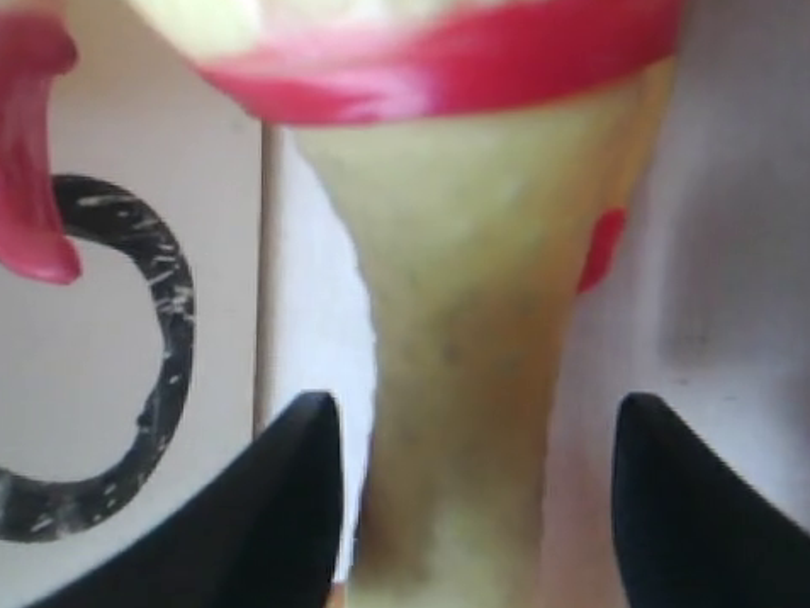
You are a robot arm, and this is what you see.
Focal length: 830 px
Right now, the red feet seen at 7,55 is 3.4 inches from the gripper tips.
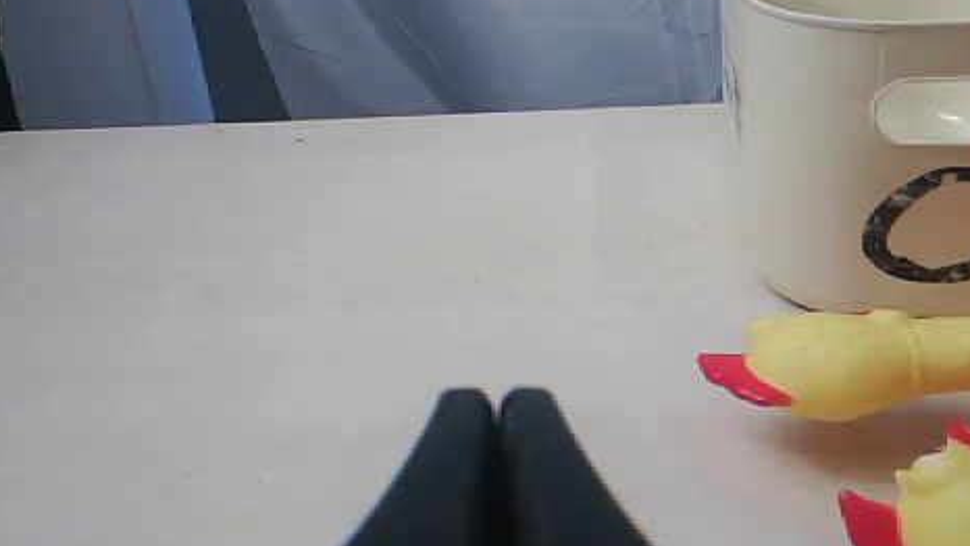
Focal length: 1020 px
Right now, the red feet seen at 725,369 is 11.0 inches from the gripper tips.
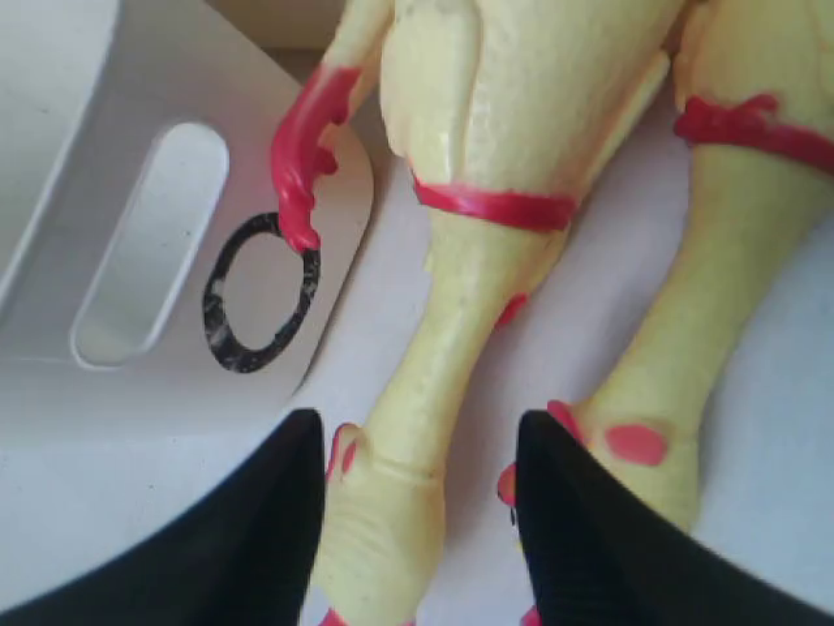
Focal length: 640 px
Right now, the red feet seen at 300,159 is 4.0 inches from the gripper tips.
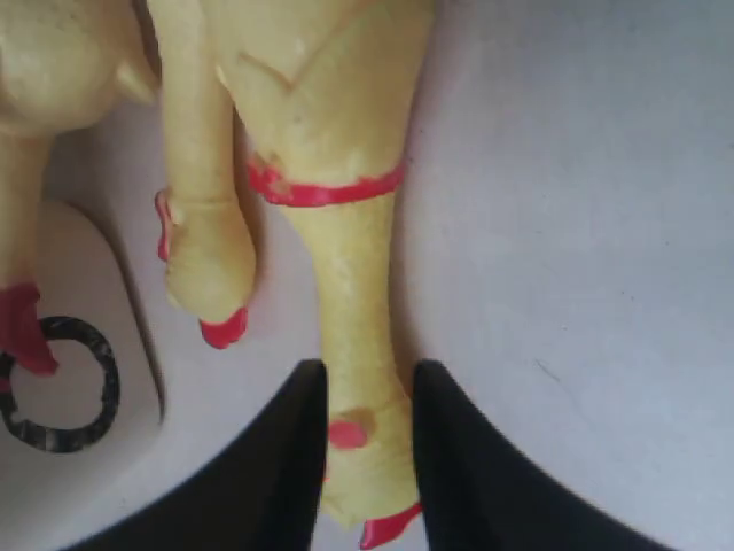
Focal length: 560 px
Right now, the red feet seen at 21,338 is 7.2 inches from the gripper tips.
